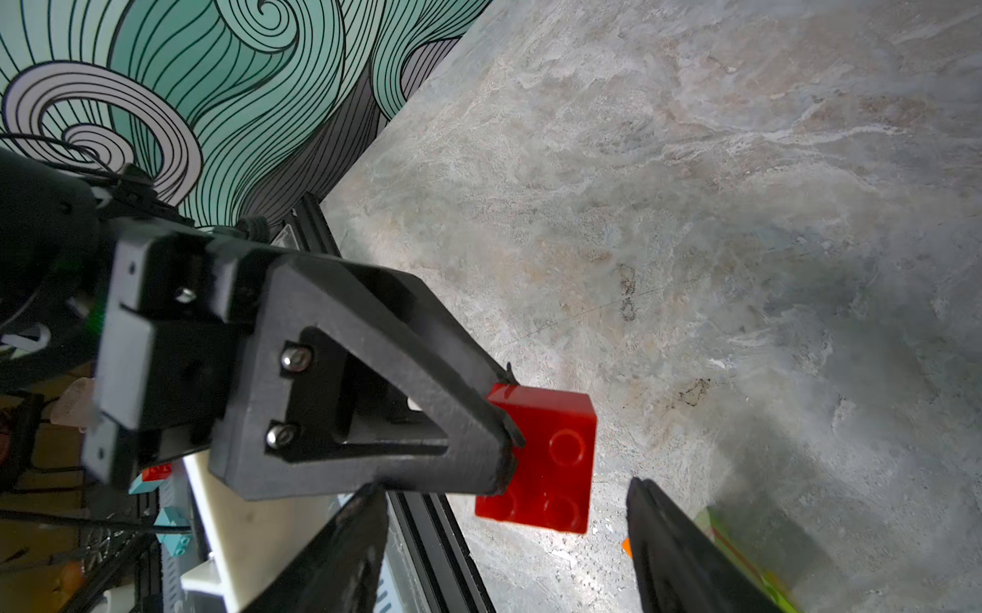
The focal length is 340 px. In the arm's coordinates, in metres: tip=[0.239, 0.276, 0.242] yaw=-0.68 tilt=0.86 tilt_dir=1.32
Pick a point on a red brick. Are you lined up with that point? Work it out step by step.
Red brick: at (553, 461)
Spot straight below the gripper: (502, 499)
Gap right in the image ≈ 0.013 m
Gap up in the image ≈ 0.009 m
Image right, in the arm's axes = (cos(yaw), sin(yaw)) = (cos(-0.68), sin(-0.68)) = (0.778, -0.629)
Image up, in the arm's axes = (-sin(yaw), cos(yaw)) = (0.629, 0.778)
Move = gap right * image right + gap up * image up = 0.013 * (0.778, -0.629) + 0.009 * (0.629, 0.778) = (0.016, -0.001) m
New position = tip + move = (0.239, 0.276) + (0.016, -0.001) = (0.255, 0.275) m
Distance to move = sqrt(0.016^2 + (-0.001)^2) = 0.016 m
Lined up (within 0.02 m)? 0.016 < 0.02, so yes
